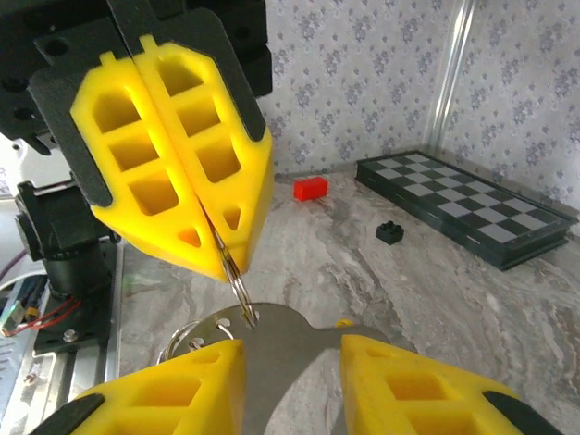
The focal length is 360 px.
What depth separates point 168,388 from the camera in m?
0.072

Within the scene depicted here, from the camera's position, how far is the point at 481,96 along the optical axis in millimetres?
783

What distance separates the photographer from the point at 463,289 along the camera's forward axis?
0.484 metres

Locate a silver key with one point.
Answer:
[289, 341]

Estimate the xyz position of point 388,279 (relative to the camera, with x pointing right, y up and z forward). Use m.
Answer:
(0.134, -0.086, 0.496)

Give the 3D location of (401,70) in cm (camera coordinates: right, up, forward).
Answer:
(25.1, 32.9, 80.6)

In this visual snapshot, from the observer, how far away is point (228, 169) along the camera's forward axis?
103 mm

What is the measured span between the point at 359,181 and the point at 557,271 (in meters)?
0.380

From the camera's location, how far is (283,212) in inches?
25.47

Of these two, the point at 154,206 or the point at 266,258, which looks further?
the point at 266,258

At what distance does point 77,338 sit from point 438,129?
0.863 m

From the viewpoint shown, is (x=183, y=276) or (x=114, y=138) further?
(x=183, y=276)

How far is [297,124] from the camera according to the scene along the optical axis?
30.93 inches

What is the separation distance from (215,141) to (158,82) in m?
0.021

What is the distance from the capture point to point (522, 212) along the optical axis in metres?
0.596

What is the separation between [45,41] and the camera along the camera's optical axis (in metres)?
0.095

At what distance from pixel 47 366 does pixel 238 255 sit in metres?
0.374

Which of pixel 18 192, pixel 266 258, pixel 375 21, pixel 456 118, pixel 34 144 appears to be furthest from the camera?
pixel 456 118
